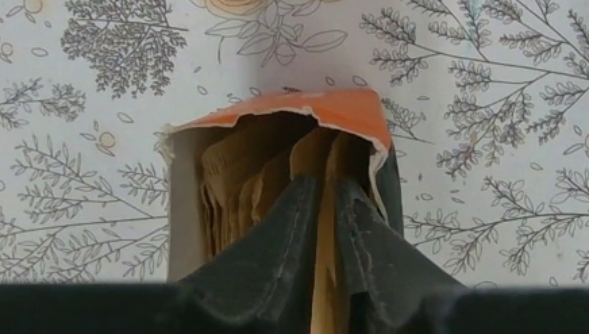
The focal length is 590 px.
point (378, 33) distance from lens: 253 millimetres
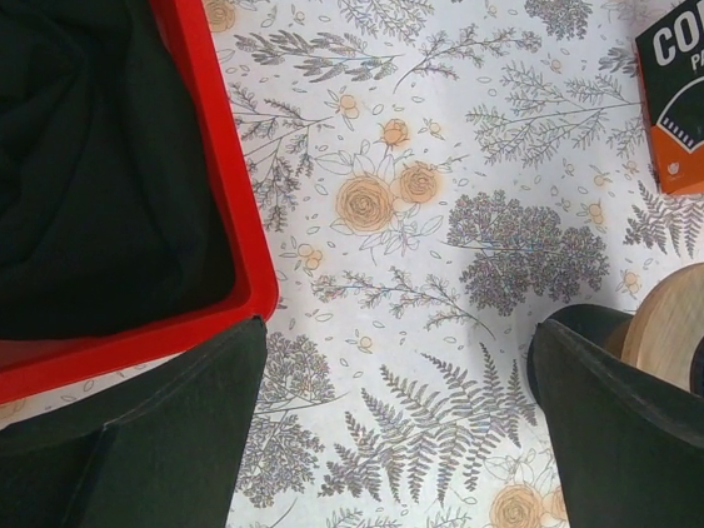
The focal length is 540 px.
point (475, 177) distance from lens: 381 millimetres
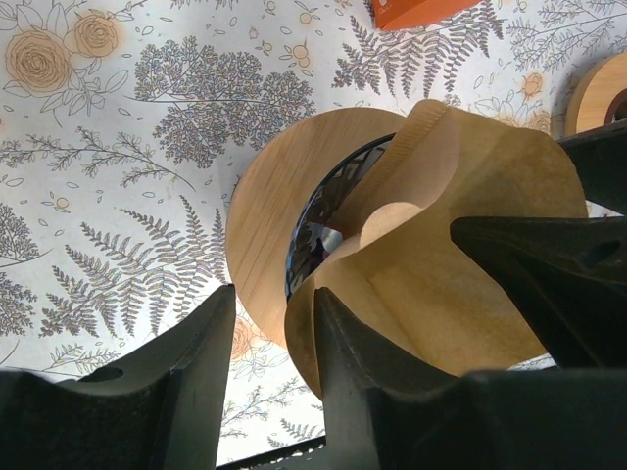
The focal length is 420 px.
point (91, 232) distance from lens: 289 millimetres
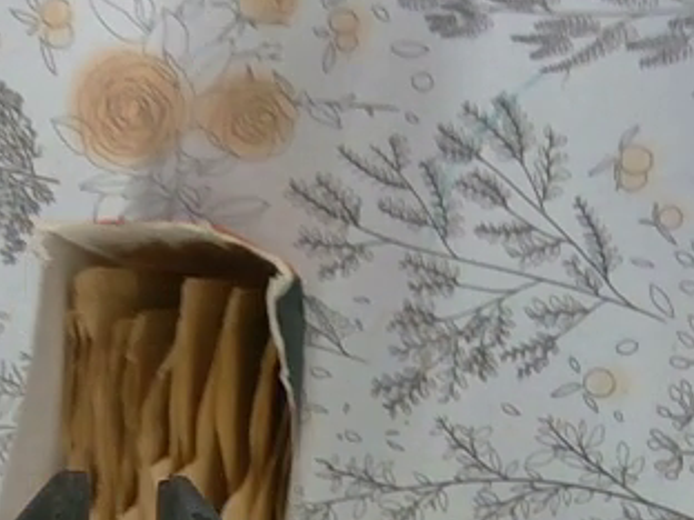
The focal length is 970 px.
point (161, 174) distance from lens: 326 millimetres
